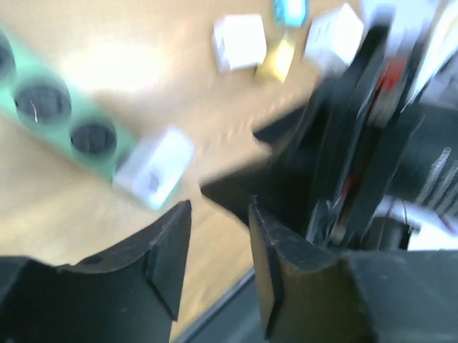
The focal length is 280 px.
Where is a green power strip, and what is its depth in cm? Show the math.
Position in the image: (37, 99)
Opposite edges: (33, 133), (71, 86)
Size in the image = √((71 - 33)² + (133 - 86)²) = 60 px
Real size ≈ 4.9 cm
Distance = focal length × real size / size in the image = 280 × 4.9 / 60 = 22.9 cm
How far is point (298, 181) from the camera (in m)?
0.129
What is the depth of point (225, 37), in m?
0.339
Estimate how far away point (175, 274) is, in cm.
12.7
